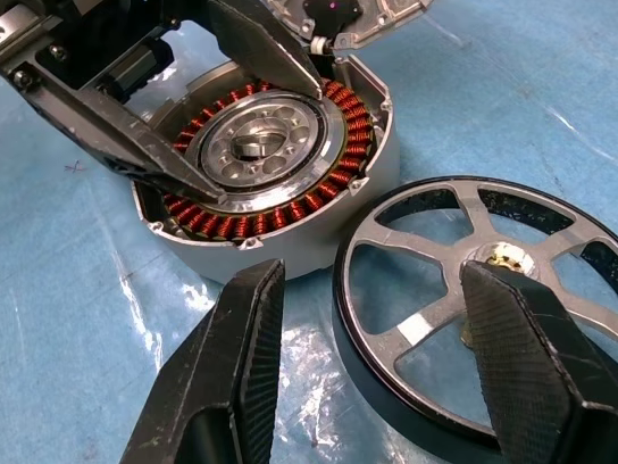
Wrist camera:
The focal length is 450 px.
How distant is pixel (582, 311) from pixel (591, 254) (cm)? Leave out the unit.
2.5
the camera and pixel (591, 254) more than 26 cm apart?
No
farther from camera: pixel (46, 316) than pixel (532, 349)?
Yes
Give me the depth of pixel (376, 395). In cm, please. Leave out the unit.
11.0
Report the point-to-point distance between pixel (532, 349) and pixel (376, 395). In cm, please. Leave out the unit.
4.9
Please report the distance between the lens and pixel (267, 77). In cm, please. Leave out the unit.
16.9
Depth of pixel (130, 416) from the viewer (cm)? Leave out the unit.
13.9
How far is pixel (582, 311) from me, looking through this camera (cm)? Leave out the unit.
11.3
